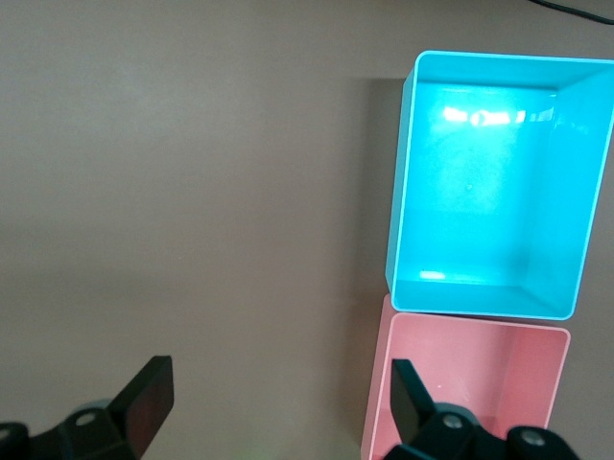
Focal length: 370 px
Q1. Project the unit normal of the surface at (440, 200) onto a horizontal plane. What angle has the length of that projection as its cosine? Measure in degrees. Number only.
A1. 90

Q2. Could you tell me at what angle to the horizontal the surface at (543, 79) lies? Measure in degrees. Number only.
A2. 81

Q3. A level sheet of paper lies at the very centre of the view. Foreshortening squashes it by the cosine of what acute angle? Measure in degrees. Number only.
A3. 11

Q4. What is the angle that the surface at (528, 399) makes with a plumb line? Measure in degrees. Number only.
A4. 4

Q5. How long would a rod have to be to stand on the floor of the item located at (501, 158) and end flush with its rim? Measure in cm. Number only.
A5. 9.7

